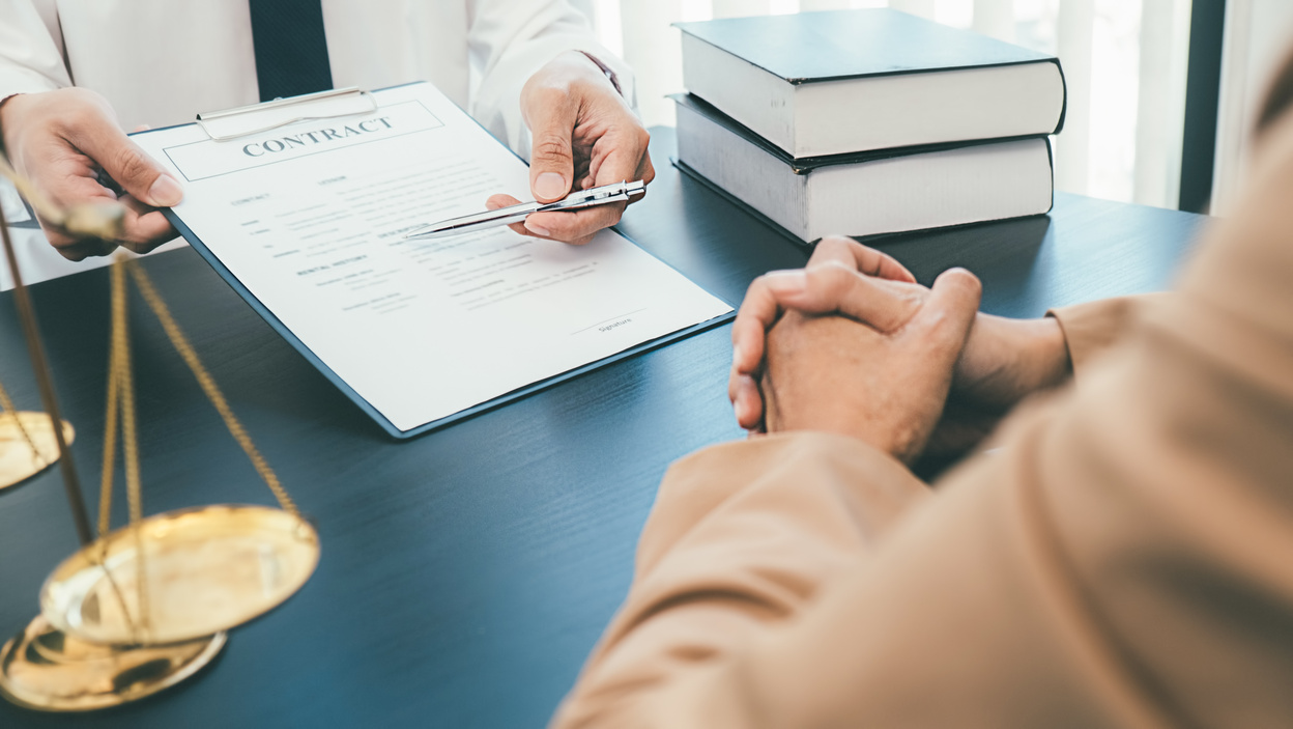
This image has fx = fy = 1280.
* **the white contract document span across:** 175 mm
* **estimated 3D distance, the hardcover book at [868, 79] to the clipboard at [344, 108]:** 330 mm
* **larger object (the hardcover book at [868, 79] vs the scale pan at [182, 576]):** the hardcover book
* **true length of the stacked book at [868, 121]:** 241 mm
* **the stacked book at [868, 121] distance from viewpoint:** 778 mm
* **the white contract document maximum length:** 342 mm
